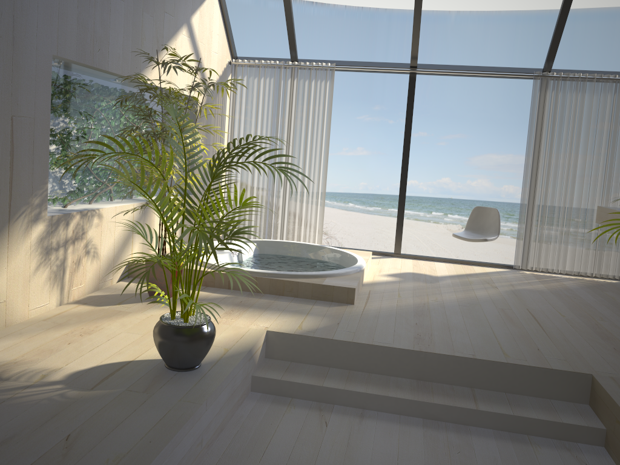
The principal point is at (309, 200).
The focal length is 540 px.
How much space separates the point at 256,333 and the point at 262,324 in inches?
6.5

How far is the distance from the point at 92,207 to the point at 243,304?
127 cm

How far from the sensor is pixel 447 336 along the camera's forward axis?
3.37 m

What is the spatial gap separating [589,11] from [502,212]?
5857 mm

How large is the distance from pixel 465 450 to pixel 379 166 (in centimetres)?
1385

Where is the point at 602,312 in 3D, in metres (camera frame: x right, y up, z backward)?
(2.33, -0.89, -4.27)

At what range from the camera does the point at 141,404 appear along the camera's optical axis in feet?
7.26

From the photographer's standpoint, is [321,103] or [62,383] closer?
[62,383]

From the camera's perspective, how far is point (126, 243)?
4215mm

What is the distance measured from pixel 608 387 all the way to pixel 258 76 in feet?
15.2

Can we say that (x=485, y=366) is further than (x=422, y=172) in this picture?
No

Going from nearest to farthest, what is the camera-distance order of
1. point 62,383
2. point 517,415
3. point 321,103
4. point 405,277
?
point 62,383 < point 517,415 < point 405,277 < point 321,103

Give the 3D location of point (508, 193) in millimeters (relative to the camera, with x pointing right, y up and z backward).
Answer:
(5687, 198, -15372)

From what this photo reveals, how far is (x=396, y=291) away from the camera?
4.45m

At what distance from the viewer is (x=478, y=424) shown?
277 cm

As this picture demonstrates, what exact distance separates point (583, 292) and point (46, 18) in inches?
191

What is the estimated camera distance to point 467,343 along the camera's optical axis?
10.7 ft

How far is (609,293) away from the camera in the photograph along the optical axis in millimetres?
4974

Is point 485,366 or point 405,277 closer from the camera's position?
point 485,366

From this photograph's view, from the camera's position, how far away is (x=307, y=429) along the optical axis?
262 cm

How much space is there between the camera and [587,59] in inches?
568

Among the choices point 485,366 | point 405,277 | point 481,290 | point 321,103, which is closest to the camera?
point 485,366

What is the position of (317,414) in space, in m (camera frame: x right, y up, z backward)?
(0.04, -1.11, -2.79)
